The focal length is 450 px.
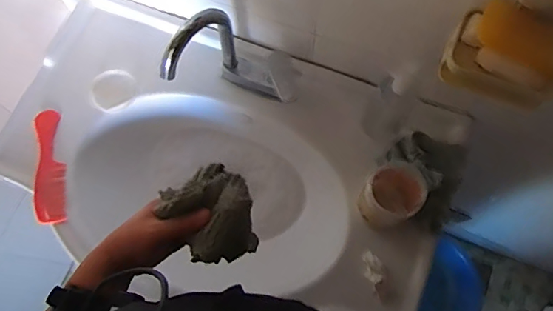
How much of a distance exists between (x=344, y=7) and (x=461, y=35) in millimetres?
203

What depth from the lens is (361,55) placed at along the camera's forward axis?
2.377 ft

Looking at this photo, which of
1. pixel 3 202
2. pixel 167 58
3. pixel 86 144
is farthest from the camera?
pixel 3 202

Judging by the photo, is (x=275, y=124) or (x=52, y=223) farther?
(x=275, y=124)

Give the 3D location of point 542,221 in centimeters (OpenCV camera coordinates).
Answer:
(73.5, 18.3, 124.9)

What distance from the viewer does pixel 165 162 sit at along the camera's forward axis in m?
0.952

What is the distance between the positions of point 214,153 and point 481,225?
0.907 meters

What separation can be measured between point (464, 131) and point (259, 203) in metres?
0.410

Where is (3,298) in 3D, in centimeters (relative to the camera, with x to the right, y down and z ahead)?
(-69.2, 36.1, 114.5)

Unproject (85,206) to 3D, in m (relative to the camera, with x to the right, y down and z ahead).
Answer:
(-0.371, 0.098, 0.878)

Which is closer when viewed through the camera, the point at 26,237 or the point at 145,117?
the point at 145,117

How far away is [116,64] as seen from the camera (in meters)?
0.940

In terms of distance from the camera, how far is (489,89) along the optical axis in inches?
22.55

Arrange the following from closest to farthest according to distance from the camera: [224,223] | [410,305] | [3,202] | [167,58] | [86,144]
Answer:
[224,223], [167,58], [410,305], [86,144], [3,202]

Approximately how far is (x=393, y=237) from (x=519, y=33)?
1.199 ft

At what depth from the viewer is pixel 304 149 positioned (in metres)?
0.899

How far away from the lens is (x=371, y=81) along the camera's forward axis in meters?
0.735

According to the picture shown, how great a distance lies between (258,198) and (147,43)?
41.5cm

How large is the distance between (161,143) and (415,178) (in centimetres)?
51.3

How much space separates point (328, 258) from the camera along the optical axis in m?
0.774

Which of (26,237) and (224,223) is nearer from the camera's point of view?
(224,223)

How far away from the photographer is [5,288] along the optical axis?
114.4 cm

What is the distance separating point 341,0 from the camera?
677 mm
